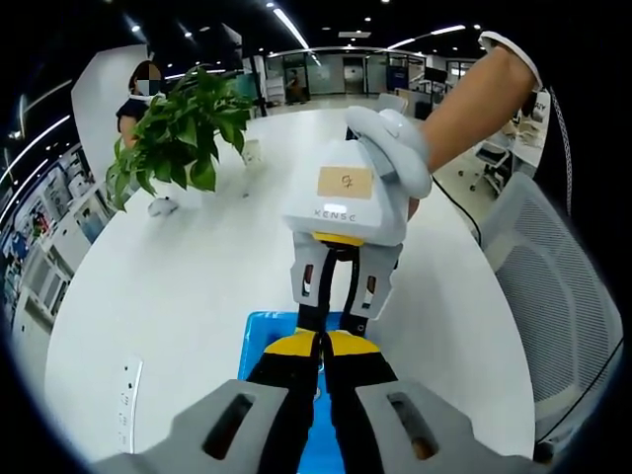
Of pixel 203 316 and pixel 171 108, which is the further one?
pixel 171 108

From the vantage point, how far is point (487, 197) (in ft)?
5.42

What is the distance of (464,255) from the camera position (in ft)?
0.98

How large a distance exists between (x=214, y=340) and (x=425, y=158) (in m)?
0.30

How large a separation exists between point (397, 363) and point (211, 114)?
0.52 metres

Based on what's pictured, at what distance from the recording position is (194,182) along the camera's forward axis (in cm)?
36.4

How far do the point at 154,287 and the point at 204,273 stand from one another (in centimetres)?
12.3

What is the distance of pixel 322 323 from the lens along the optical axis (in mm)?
166

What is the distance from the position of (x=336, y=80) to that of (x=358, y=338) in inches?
282.70

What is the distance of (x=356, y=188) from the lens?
3.69 inches

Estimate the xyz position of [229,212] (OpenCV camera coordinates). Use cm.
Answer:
(-20.8, -5.7, 44.2)

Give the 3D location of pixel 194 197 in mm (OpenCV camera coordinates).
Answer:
(-329, -106, 464)

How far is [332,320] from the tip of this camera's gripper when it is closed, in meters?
0.09

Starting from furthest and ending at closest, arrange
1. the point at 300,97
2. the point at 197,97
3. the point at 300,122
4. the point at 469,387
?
the point at 300,97, the point at 300,122, the point at 197,97, the point at 469,387

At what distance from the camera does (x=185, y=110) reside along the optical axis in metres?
0.27

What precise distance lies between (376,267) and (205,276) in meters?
0.29

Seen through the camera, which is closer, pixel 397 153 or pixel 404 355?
pixel 397 153

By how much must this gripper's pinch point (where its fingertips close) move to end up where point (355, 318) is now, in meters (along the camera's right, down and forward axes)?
(0.024, 0.007, 0.043)

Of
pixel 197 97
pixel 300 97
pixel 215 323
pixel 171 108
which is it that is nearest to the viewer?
pixel 215 323

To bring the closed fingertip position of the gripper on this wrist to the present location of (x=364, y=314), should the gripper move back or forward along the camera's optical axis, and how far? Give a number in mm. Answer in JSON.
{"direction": "forward", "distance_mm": 41}

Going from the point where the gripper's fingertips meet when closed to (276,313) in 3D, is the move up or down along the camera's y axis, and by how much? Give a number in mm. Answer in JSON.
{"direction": "down", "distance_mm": 21}

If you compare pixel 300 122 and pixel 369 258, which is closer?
pixel 369 258

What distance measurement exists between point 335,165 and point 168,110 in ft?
1.47

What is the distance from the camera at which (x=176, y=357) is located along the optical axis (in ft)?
0.67

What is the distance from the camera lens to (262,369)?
0.07m

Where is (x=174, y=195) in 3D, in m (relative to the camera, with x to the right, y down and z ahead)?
(-0.399, -0.117, 0.459)

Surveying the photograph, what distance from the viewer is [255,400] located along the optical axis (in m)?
0.05
